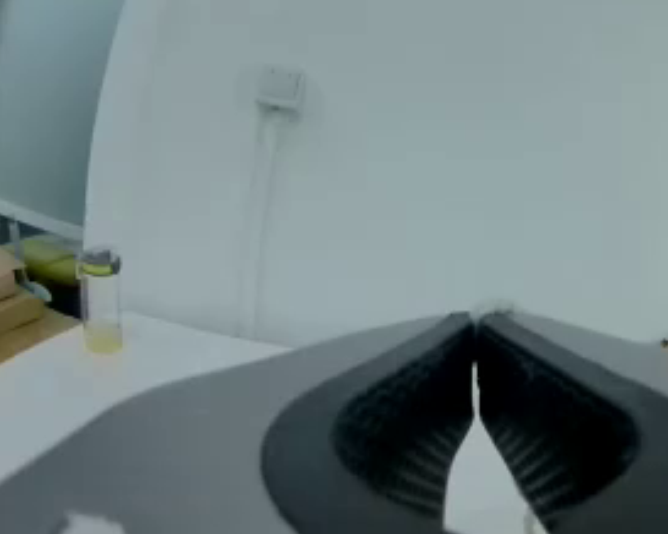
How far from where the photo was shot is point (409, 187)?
2.470 ft

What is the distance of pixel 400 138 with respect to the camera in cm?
72.3

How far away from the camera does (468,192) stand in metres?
0.749

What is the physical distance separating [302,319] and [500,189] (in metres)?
0.510

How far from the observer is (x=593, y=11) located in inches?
23.36

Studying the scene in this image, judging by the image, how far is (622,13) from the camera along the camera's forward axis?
58.6 cm

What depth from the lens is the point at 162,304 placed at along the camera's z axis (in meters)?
0.847

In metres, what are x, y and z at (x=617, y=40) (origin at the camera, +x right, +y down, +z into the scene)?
(0.696, -0.543, 0.613)

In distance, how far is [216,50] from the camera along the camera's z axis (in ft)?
2.254

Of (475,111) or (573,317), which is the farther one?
(573,317)

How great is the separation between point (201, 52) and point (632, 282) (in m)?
1.194

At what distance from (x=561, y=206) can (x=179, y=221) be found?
0.841m

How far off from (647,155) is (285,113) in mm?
922

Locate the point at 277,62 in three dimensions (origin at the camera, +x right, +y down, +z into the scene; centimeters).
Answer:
(-13.6, -39.3, 69.3)

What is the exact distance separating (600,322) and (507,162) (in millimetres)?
523

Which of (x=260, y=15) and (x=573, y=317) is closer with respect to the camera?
(x=260, y=15)

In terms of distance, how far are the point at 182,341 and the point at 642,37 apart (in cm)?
131.3

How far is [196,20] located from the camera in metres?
0.670

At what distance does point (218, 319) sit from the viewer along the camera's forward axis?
84.9cm

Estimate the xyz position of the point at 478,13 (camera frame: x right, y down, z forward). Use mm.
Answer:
(285, -542, 625)
